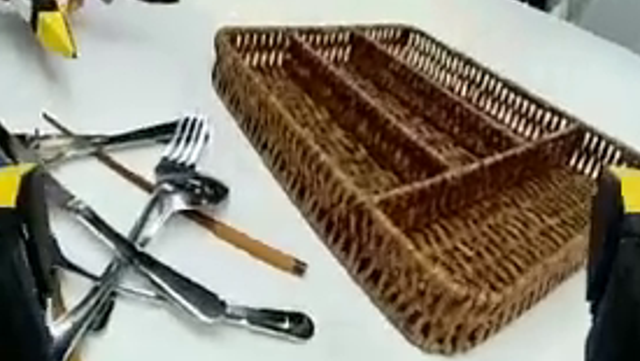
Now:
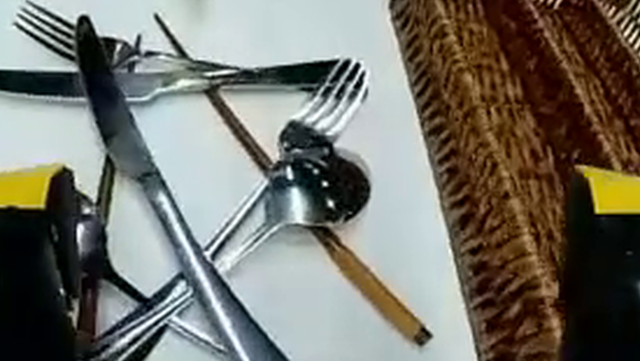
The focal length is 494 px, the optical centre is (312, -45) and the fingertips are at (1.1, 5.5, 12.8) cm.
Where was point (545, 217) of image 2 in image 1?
[370, 183]
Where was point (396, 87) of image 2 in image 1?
[229, 130]
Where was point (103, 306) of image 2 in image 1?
[66, 289]
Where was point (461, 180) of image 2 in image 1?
[291, 167]
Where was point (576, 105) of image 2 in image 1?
[371, 111]
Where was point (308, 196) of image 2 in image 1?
[185, 197]
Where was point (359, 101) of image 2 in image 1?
[203, 140]
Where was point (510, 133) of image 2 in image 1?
[326, 140]
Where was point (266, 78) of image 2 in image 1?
[134, 138]
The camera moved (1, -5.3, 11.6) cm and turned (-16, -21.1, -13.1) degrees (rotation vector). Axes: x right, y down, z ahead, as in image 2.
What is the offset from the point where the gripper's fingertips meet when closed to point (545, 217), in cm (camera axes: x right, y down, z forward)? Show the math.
In image 1: (370, 183)
Lens distortion: too large to triangulate
Depth ≈ 22.5 cm
Right of the camera ≈ 13.0 cm
Down from the camera ≈ 14.7 cm
From the fingertips = (right, down, depth) - fingertips = (13.0, 14.7, 22.5) - (1.1, 5.5, 12.8) = (11.9, 9.2, 9.7) cm
Between the fingers? no
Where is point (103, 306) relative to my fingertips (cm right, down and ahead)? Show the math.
In image 1: (66, 289)
Lens distortion: too large to triangulate
Depth ≈ 14.7 cm
Right of the camera ≈ -8.4 cm
Down from the camera ≈ 14.1 cm
From the fingertips = (right, down, depth) - fingertips = (-8.4, 14.1, 14.7) - (1.1, 5.5, 12.8) = (-9.5, 8.6, 1.9) cm
Between the fingers? no
